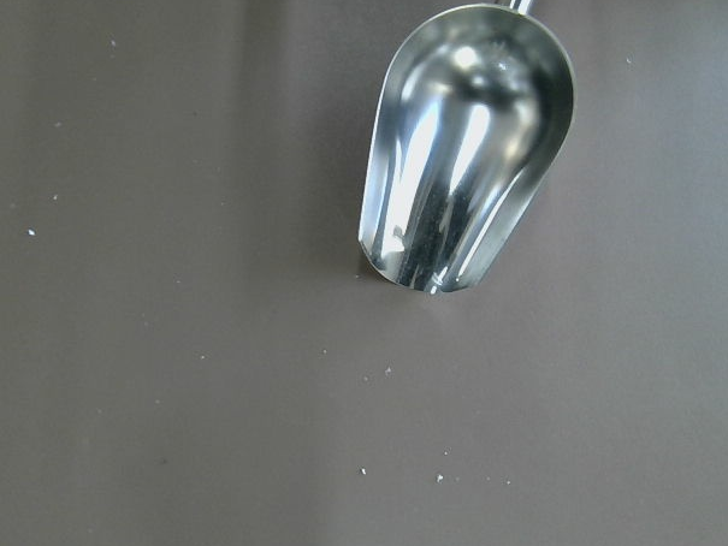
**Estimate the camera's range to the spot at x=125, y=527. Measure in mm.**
293 millimeters

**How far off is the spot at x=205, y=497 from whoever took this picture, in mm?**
295 millimeters

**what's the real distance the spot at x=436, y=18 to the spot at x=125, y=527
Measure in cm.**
30.6 centimeters

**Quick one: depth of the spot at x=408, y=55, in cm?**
28.0 centimeters

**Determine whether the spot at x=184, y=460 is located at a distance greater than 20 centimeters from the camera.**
Yes

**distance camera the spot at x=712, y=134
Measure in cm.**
31.9 centimeters

